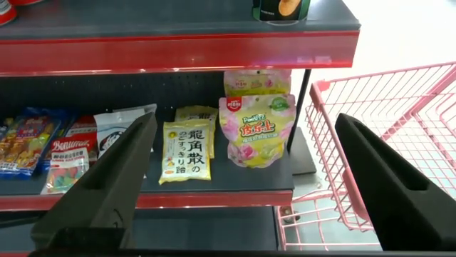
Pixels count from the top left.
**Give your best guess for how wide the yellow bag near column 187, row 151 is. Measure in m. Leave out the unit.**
0.123

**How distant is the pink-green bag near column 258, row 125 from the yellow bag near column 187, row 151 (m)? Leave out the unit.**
0.213

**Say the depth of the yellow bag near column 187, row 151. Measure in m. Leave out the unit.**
0.626

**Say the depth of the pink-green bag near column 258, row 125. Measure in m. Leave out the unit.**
0.530

